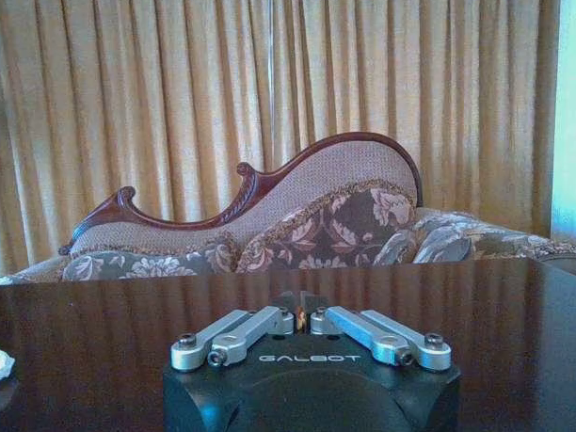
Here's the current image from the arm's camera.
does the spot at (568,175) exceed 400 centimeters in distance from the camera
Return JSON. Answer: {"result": false}
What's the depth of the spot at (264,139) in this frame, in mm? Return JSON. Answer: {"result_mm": 2159}
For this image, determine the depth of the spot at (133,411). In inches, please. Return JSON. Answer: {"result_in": 9.6}
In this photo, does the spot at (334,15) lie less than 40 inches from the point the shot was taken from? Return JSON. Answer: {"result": false}
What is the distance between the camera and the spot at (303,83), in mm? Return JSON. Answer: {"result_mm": 2158}
